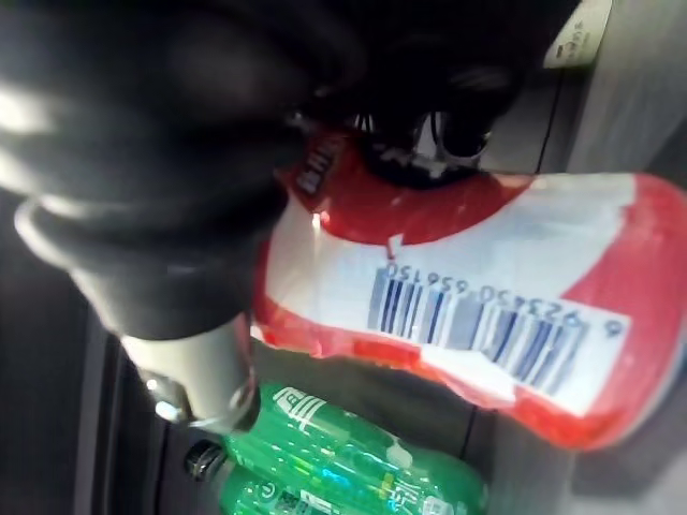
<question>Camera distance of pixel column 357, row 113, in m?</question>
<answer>0.087 m</answer>
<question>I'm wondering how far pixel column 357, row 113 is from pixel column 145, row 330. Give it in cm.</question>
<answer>7.4 cm</answer>
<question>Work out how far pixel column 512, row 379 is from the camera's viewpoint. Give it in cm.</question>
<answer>6.2 cm</answer>
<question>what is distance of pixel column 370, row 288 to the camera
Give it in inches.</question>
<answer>2.7 in</answer>
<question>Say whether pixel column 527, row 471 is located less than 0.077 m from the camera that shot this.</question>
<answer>no</answer>
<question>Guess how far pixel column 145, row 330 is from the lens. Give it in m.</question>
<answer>0.066 m</answer>
